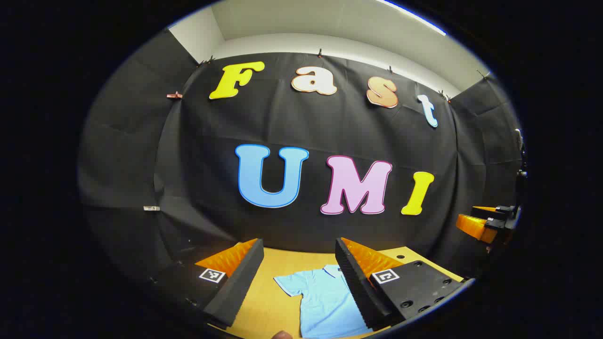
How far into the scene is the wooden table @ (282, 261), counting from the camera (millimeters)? ~646 mm
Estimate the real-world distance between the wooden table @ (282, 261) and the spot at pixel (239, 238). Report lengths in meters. ~0.291 m
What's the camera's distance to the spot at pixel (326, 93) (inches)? ~25.5 in
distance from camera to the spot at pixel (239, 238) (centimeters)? ~73.9 cm
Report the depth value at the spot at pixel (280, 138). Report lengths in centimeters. ~64.7 cm
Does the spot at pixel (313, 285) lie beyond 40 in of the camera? no
